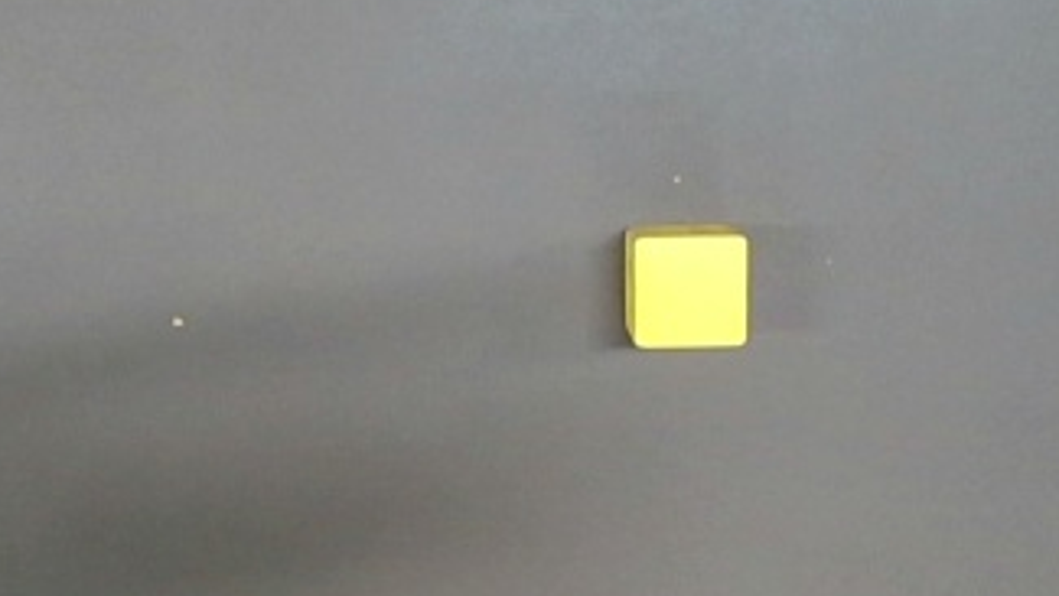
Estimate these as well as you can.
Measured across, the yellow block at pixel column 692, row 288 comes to 55 millimetres.
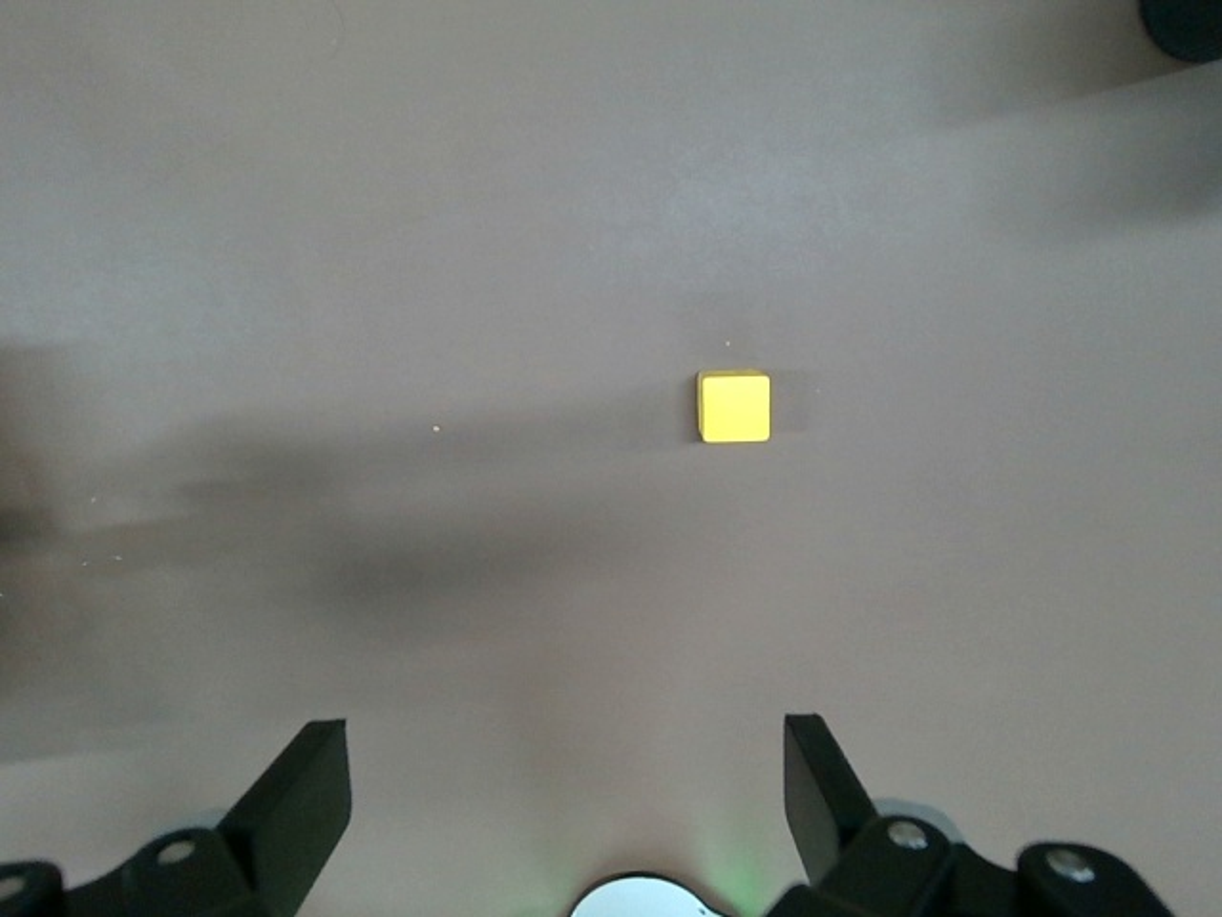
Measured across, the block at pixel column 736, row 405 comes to 56 millimetres.
